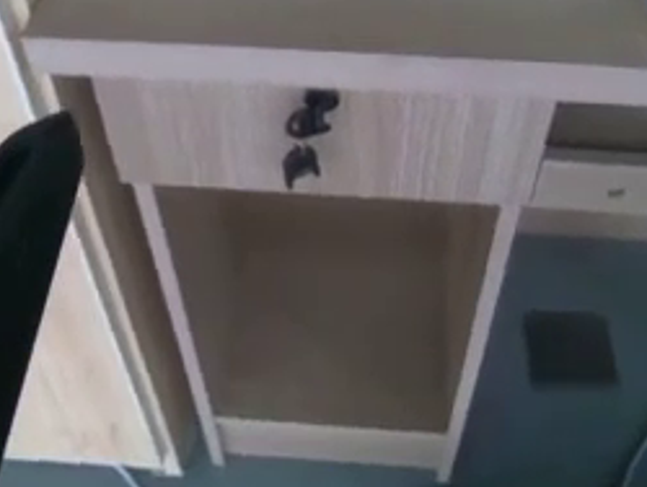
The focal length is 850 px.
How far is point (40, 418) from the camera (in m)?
0.886
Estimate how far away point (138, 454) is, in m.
0.941
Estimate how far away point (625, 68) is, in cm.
47.4
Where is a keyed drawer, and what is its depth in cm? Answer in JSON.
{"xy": [252, 138], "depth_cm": 55.2}
